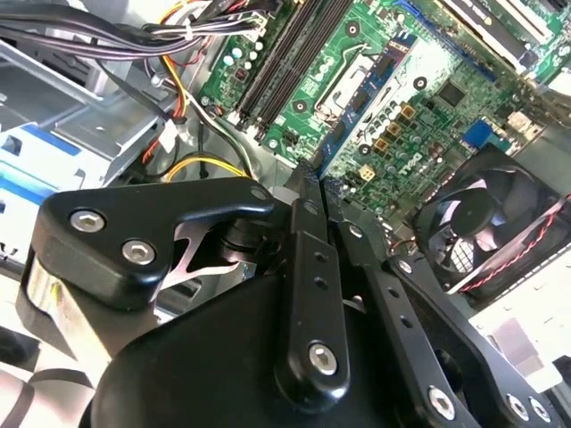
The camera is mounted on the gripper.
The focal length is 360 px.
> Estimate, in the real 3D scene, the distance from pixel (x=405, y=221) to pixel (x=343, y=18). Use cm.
About 18.8 centimetres.
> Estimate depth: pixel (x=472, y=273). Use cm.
About 23.1 centimetres from the camera.
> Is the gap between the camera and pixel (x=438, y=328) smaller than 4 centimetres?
no
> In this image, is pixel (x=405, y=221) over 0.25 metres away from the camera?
yes
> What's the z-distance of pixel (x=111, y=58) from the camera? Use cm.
Looks like 22.6 centimetres.
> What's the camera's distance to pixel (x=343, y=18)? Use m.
Roughly 0.279 metres.
